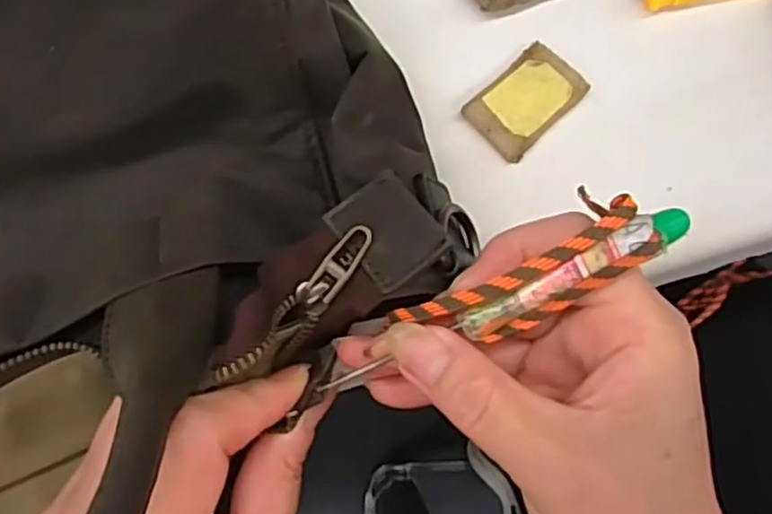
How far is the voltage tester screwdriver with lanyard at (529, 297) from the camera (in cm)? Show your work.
Opposite edges: (328, 392), (685, 210)
Actual size ≈ 11.6 cm
Size in the image = √((685 − 328)² + (392 − 210)²) = 401 px
Focal length ≈ 700 px
Depth = focal length × actual size / size in the image = 700 × 11.6 / 401 = 20.2 cm
